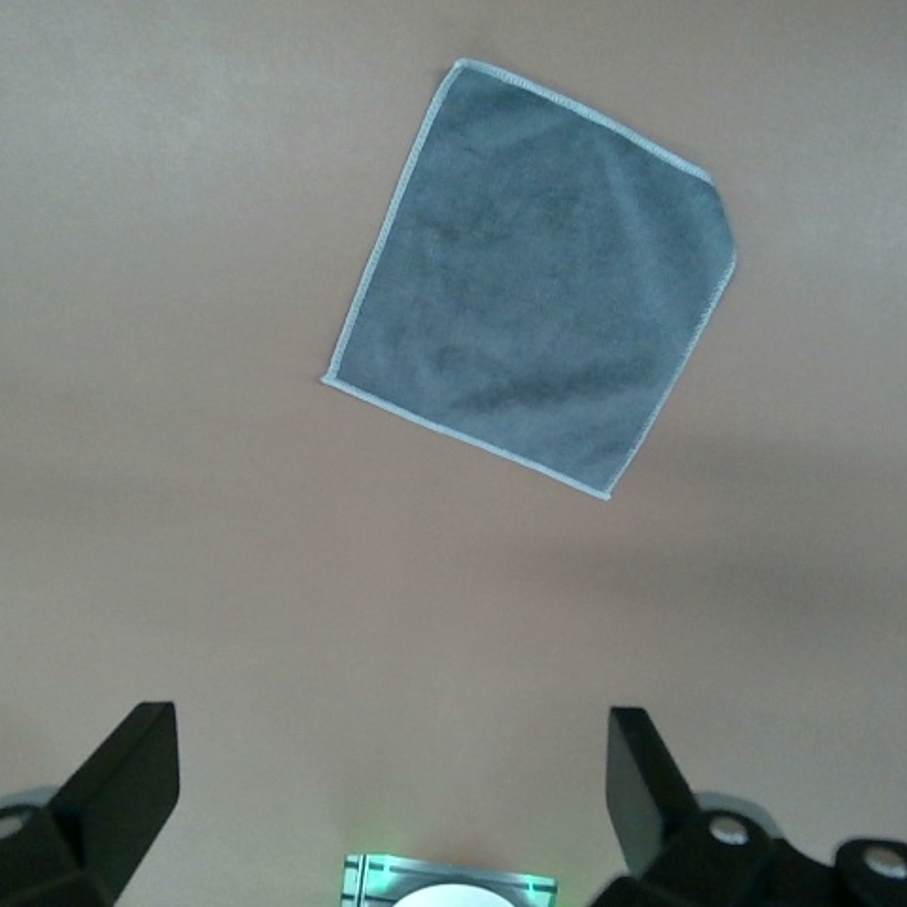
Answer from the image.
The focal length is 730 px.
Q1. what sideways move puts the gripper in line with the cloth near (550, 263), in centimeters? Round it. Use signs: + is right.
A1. 9

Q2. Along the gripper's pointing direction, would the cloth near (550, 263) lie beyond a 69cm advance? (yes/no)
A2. no

